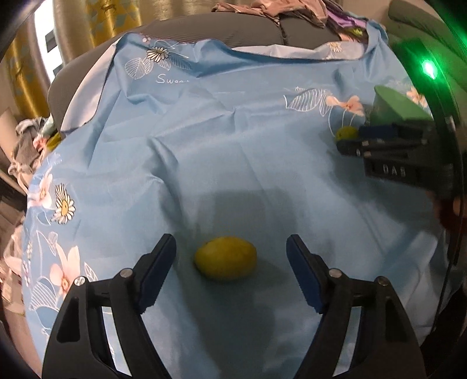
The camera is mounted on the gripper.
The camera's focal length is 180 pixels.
**Question:** Can you estimate how long the yellow oval fruit seen at (x=225, y=258) is?
**Answer:** 4.5 cm

**Question:** How far into the scene is the blue flowered cloth seen at (x=233, y=145), counting from the camera?
**Answer:** 21.8 cm

**Question:** How far off is the yellow oval fruit seen at (x=225, y=258) from whoever took this picture?
**Answer:** 11.3 cm

**Question:** Depth reading at the green fruit seen at (x=346, y=133)?
**Answer:** 19.3 cm

